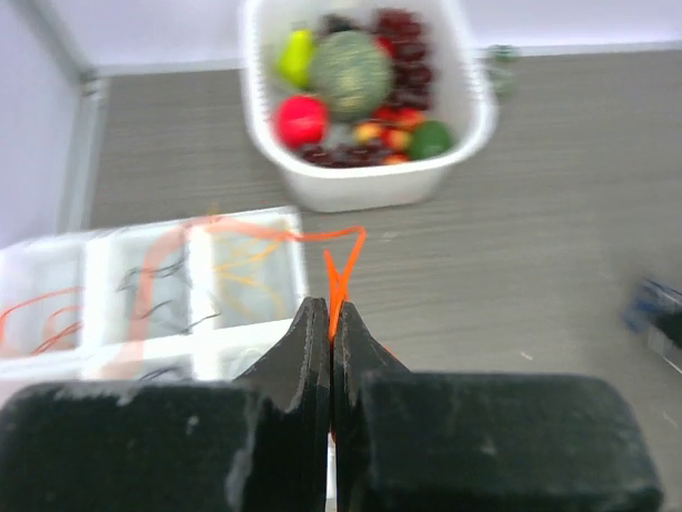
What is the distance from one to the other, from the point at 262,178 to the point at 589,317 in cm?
49.4

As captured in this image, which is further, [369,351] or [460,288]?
[460,288]

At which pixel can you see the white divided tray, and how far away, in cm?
(151, 265), 58.3 cm

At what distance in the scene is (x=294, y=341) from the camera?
10.4cm

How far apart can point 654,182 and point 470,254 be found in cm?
32.6

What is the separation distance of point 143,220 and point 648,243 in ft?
2.37

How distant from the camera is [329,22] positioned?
0.65m

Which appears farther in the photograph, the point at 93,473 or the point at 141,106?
the point at 141,106

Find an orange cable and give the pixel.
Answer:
(339, 290)

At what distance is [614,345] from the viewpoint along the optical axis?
0.57 metres

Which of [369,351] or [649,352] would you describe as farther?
[649,352]

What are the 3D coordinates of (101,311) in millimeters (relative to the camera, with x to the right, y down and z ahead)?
(-271, 63, 489)

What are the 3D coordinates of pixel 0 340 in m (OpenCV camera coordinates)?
(-0.388, 0.096, 0.490)

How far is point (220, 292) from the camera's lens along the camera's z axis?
0.56 metres

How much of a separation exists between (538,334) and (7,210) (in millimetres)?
709

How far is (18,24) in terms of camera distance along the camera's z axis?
0.60 m

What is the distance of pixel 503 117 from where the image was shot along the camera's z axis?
0.70 metres

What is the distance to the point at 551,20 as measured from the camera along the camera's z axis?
2.416 ft

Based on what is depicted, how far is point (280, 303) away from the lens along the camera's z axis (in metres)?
0.57
